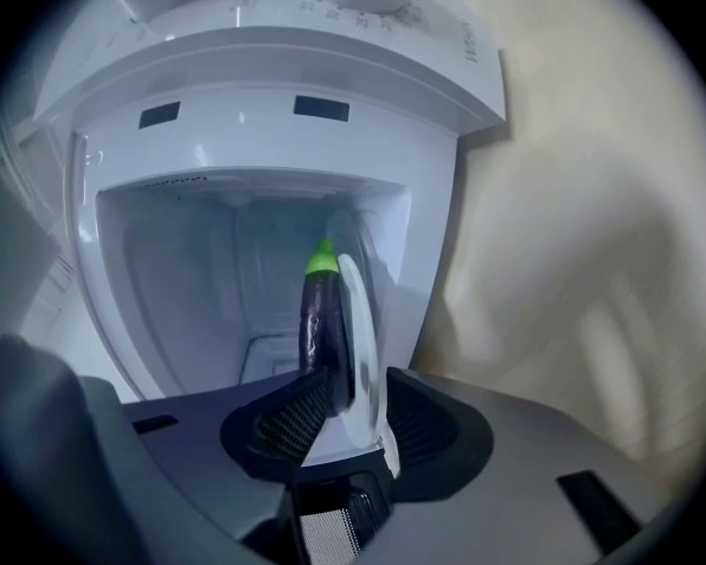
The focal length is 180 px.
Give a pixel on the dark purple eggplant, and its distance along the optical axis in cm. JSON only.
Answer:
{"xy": [320, 321], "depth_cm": 12.3}

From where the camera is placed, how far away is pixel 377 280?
0.435 ft

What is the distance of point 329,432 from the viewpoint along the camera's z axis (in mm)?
200

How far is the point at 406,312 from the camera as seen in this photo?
12.1 cm

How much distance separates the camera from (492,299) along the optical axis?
0.295 feet

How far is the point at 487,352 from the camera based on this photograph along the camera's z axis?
0.298ft

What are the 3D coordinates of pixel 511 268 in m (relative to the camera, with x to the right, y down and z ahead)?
(0.085, -0.008, 0.078)

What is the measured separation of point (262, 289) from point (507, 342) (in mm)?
380

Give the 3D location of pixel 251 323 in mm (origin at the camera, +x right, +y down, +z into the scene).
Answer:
(-222, 91, 356)

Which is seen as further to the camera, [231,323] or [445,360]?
[231,323]

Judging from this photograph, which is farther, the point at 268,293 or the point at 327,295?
the point at 268,293

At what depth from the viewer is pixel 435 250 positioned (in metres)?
0.107

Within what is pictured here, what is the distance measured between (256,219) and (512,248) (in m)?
0.348

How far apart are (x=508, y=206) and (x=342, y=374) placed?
0.496 ft

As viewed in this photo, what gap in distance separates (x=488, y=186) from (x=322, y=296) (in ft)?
0.425

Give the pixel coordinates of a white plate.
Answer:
(358,331)

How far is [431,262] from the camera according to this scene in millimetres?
110

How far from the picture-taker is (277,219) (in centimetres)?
30.0

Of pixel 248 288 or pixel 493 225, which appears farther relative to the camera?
pixel 248 288
